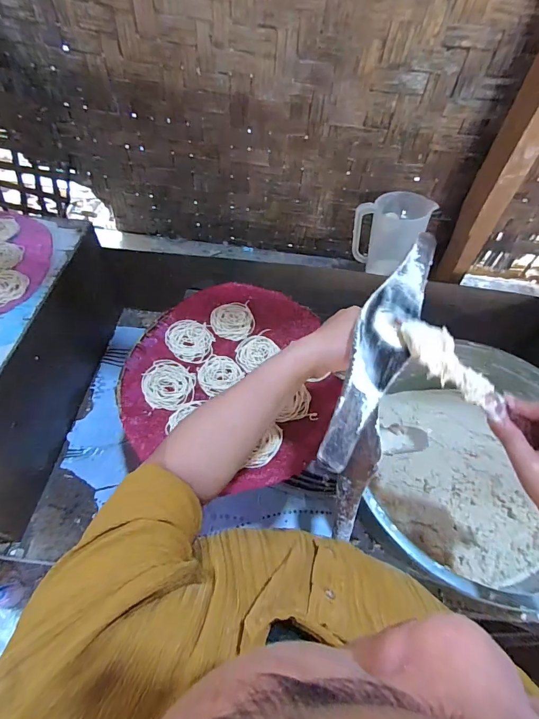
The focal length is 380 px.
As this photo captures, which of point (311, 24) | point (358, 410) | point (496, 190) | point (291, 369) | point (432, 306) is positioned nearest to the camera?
point (358, 410)

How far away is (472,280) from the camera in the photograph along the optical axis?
0.923m

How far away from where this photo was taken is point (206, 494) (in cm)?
38.1

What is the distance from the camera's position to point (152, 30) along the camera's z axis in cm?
60.7

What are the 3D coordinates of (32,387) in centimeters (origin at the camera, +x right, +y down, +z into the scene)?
(-37.6, 4.5, 60.4)

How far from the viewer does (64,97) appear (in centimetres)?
71.5

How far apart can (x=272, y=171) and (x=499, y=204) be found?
1.408 ft

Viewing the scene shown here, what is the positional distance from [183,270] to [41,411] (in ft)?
1.468

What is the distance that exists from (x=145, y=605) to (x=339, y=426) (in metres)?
0.172

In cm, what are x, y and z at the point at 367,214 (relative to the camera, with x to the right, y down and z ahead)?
(19.8, -29.3, 76.8)

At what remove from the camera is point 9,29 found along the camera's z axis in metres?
0.649

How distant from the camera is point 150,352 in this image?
59.3 centimetres

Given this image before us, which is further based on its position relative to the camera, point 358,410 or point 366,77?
point 366,77

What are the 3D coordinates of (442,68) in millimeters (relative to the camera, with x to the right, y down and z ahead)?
(273, -459, 601)

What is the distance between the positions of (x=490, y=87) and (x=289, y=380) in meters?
0.619

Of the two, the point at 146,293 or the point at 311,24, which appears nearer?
the point at 311,24

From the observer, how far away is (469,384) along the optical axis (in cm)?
36.4

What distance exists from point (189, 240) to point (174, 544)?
80.6 centimetres

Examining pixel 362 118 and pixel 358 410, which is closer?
pixel 358 410

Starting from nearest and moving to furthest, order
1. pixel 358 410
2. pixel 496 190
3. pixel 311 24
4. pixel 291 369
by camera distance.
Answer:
pixel 358 410
pixel 291 369
pixel 311 24
pixel 496 190

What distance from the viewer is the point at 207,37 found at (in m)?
0.604

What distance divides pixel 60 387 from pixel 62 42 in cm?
59.0

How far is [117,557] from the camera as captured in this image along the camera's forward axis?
10.28 inches
